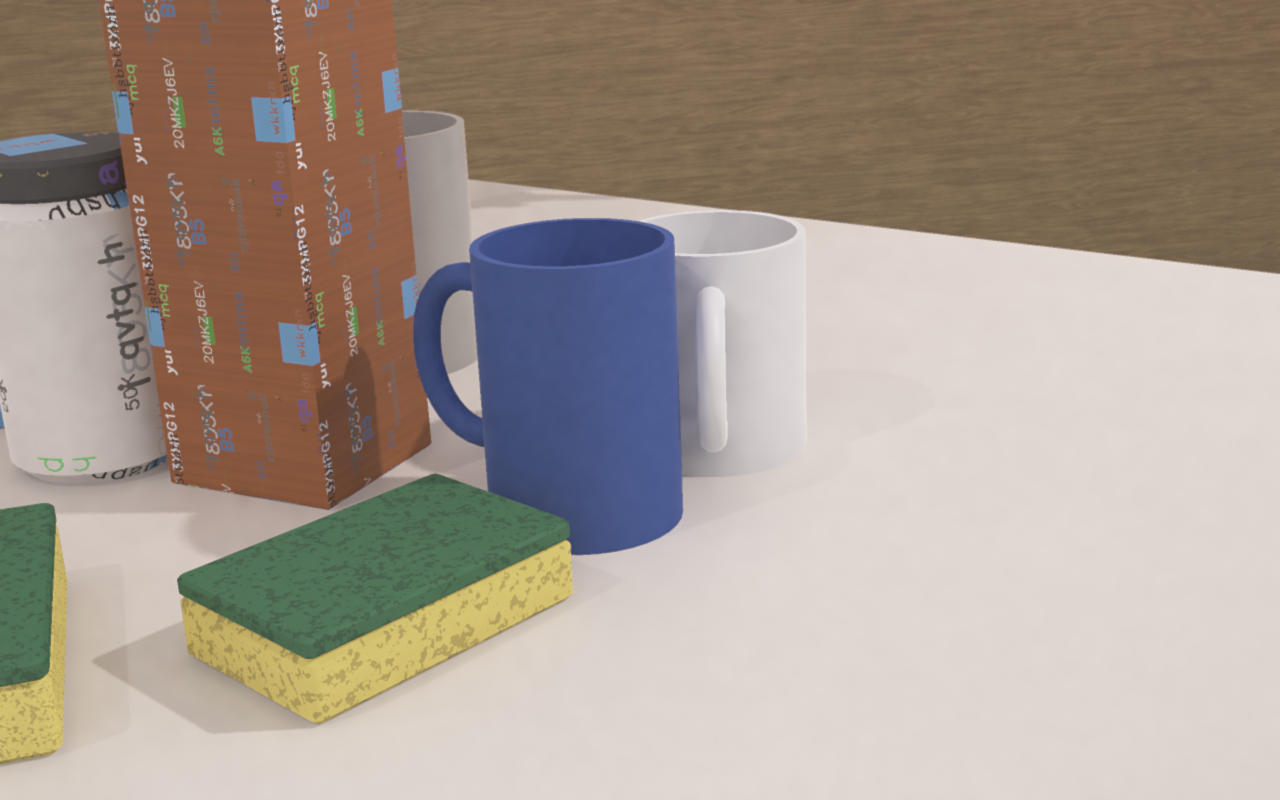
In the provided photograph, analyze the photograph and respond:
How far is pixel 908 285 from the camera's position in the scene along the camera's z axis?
0.812m

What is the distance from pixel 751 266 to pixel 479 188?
21.32 inches

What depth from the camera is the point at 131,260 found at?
1.913ft

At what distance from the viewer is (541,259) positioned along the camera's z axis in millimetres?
556

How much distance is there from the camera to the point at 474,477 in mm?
593

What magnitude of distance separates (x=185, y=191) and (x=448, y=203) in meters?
0.158

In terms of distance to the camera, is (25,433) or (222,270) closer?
(222,270)

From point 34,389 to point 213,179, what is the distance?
0.370 ft

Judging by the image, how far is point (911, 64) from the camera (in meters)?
3.318

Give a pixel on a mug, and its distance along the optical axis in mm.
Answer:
(570, 373), 505 mm

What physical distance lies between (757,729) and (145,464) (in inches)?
11.53

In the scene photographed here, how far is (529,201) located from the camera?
1029 mm

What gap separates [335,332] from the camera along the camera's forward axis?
1.837ft

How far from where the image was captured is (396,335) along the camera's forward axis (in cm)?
59.5

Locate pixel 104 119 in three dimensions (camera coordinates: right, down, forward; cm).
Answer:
(-99.2, -52.0, 295.3)

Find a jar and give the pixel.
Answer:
(73, 314)

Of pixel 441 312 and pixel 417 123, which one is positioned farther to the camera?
pixel 417 123

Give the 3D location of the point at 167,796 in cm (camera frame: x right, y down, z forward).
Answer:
(-11.9, 10.0, 40.2)
